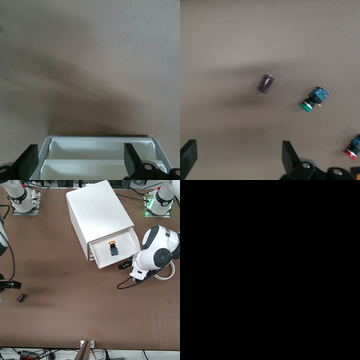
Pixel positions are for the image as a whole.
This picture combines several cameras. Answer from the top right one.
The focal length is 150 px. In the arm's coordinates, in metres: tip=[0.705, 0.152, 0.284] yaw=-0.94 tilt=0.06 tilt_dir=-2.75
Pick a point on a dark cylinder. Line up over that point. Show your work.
Dark cylinder: at (265, 83)
Where the gripper would land: (247, 93)
Error right in the image ≈ 0.052 m
Error up in the image ≈ 0.032 m
Image right, in the arm's axes = (cos(yaw), sin(yaw)) = (cos(-0.94), sin(-0.94)) = (0.590, -0.808)
Image up, in the arm's axes = (-sin(yaw), cos(yaw)) = (0.808, 0.590)
Move = error right × image right + error up × image up = 0.052 × (0.590, -0.808) + 0.032 × (0.808, 0.590) = (0.057, -0.023) m
Target = tip + move = (0.705, 0.152) + (0.057, -0.023) = (0.762, 0.129) m
Length of the move = √(0.057² + (-0.023)²) = 0.061 m
Lined up to begin with (within 0.02 m)? 0.061 ≥ 0.02, so no
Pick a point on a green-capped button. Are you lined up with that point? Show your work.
Green-capped button: at (312, 101)
Where the gripper would land: (247, 93)
Error right in the image ≈ 0.191 m
Error up in the image ≈ -0.023 m
Image right, in the arm's axes = (cos(yaw), sin(yaw)) = (cos(-0.94), sin(-0.94)) = (0.590, -0.808)
Image up, in the arm's axes = (-sin(yaw), cos(yaw)) = (0.808, 0.590)
Move = error right × image right + error up × image up = 0.191 × (0.590, -0.808) + (-0.023) × (0.808, 0.590) = (0.094, -0.168) m
Target = tip + move = (0.705, 0.152) + (0.094, -0.168) = (0.799, -0.016) m
Length of the move = √(0.094² + (-0.168)²) = 0.193 m
Lined up (within 0.02 m)? 0.193 ≥ 0.02, so no
